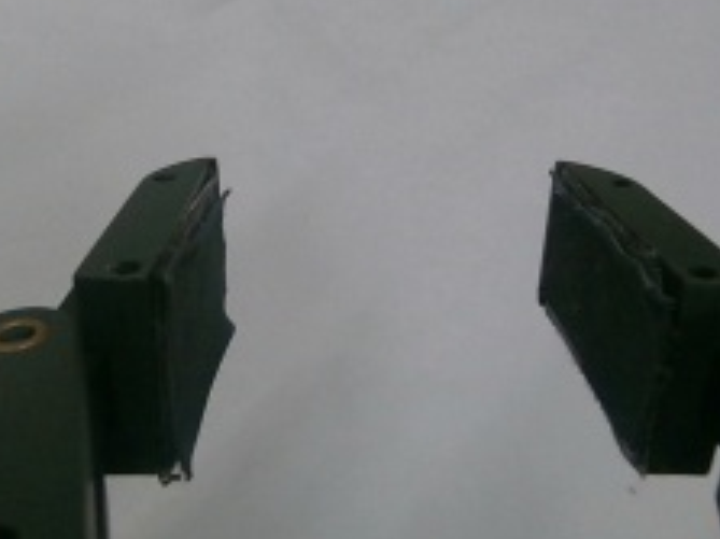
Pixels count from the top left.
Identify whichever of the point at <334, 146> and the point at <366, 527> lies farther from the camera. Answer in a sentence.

My answer is the point at <334, 146>.

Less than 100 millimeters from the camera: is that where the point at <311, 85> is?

no

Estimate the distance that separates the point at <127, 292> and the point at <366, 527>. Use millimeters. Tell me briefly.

Straight line: 103 millimeters.

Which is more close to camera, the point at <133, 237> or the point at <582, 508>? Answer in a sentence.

The point at <133, 237> is nearer.

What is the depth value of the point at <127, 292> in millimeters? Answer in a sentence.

I'd estimate 76 millimeters.

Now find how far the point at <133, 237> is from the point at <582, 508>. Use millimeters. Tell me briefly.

~134 millimeters

